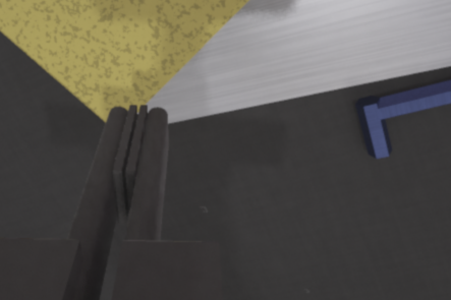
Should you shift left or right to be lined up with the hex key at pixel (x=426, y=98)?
right
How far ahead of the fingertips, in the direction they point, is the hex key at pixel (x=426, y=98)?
approximately 40 mm
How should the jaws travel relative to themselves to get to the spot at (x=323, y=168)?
75 mm to the right; 57 mm down; 48 mm forward
